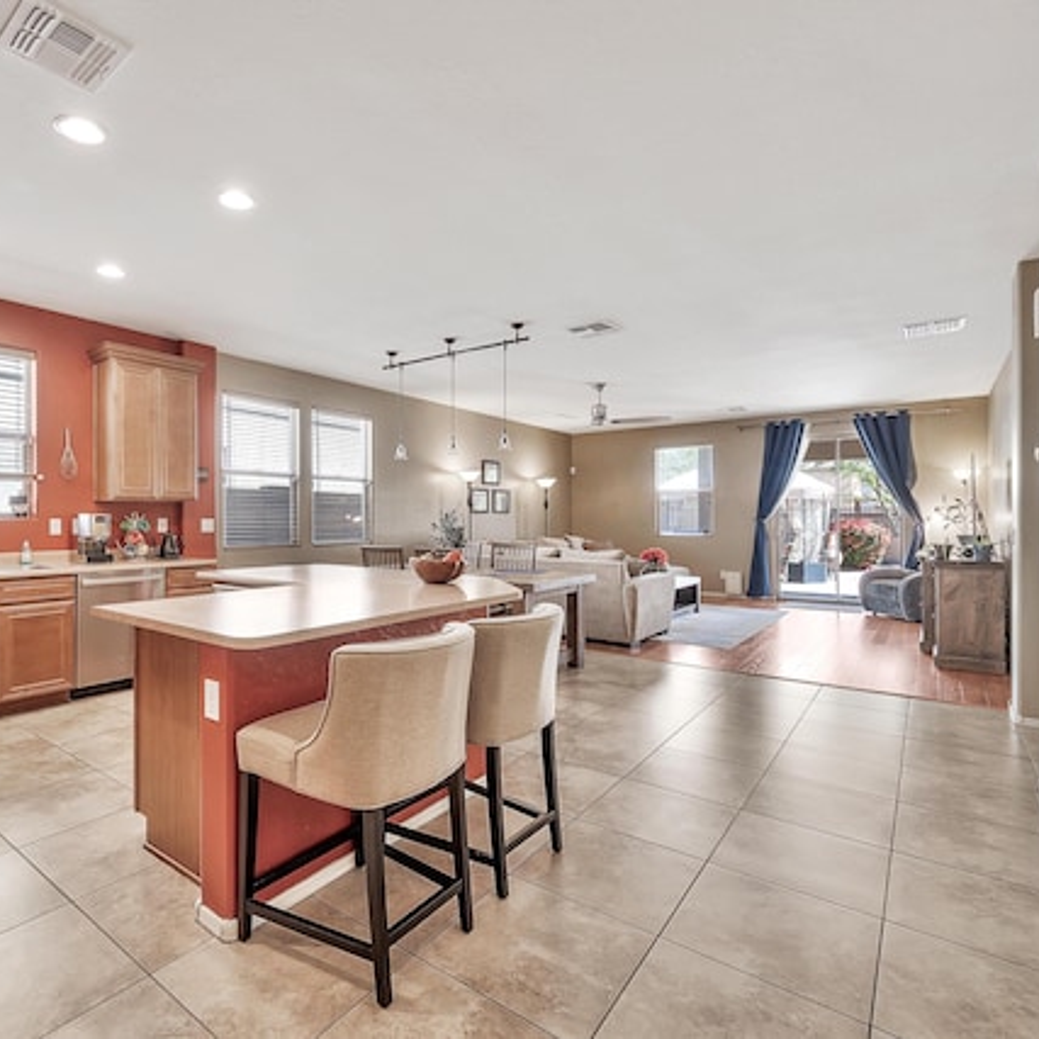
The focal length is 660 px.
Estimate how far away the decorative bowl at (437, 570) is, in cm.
302.9
